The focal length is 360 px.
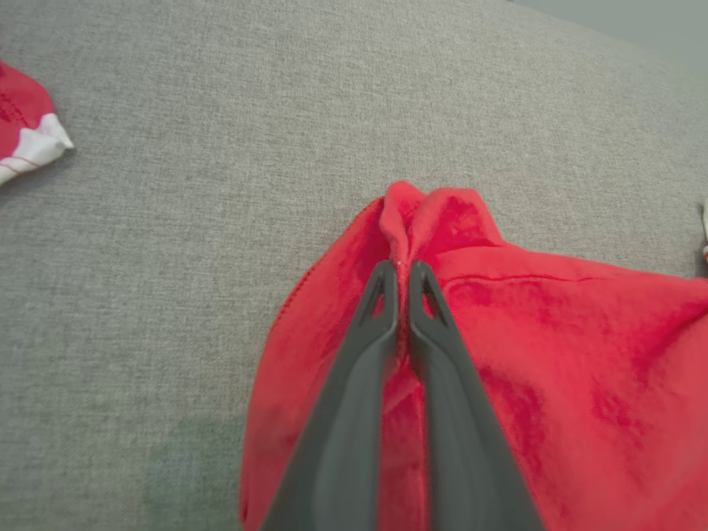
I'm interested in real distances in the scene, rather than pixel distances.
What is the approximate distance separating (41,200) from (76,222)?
0.01 metres

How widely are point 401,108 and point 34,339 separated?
0.580 feet

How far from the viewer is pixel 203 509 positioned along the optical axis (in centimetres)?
11.4

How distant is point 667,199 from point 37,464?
0.32 m

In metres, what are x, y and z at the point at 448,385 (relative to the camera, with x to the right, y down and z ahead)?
(0.018, 0.022, 0.066)

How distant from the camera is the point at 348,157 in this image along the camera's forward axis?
166 millimetres

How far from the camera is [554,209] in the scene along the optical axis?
0.596 feet

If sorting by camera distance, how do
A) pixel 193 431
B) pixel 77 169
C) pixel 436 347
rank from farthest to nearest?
pixel 77 169
pixel 193 431
pixel 436 347

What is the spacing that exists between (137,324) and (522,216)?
0.557 feet

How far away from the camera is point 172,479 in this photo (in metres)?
0.11

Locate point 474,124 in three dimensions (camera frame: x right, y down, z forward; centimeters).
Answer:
(6.7, -7.9, 19.2)

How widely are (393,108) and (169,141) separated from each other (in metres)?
0.10

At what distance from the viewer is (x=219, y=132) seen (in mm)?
158

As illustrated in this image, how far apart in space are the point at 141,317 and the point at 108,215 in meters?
0.04

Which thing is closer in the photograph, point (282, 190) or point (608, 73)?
point (282, 190)

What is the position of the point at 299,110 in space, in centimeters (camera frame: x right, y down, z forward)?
(-2.6, -7.3, 17.0)

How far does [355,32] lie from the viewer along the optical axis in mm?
202

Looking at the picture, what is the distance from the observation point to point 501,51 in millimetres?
231

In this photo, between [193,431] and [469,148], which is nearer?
[193,431]

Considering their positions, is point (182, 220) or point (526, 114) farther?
point (526, 114)

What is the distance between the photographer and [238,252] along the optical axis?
14.1 centimetres

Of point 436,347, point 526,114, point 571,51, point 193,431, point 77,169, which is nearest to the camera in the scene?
point 436,347

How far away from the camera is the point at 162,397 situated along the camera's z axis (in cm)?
12.1
